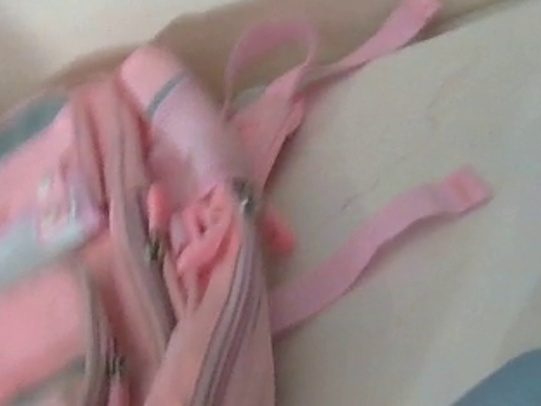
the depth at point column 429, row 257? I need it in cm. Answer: About 31.2cm.
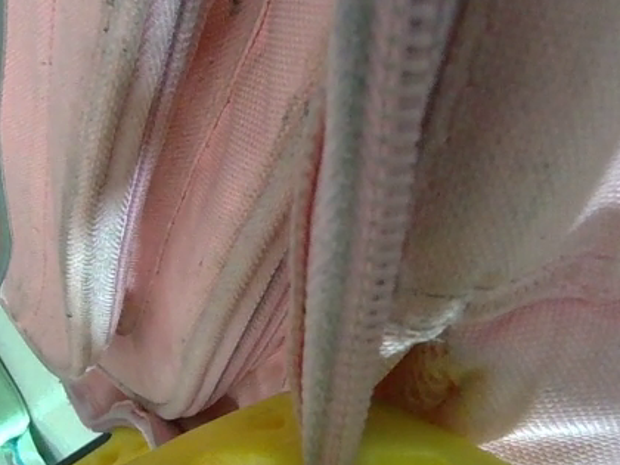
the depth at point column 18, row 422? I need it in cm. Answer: About 47.2cm.
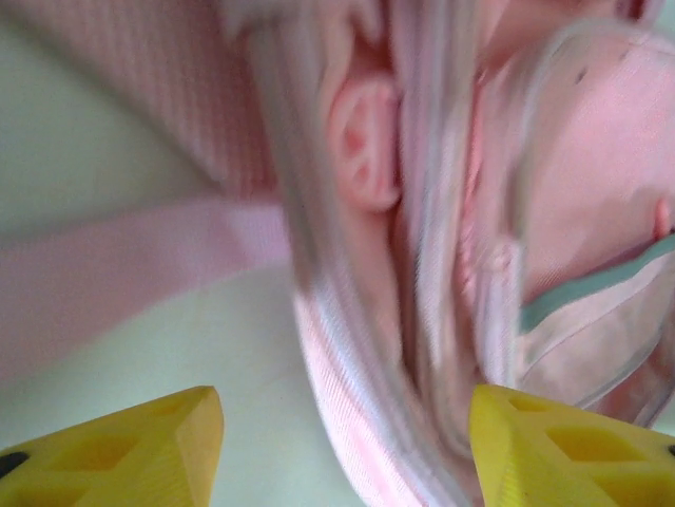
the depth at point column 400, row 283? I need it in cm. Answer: About 12.8cm.
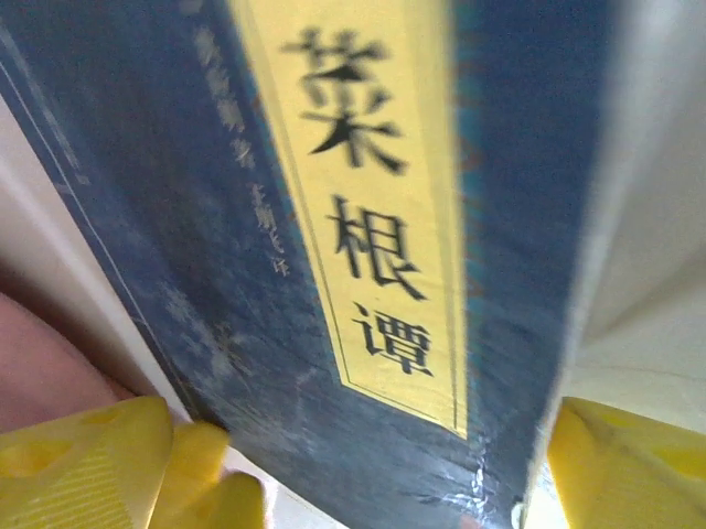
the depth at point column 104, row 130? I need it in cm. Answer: About 10.1cm.
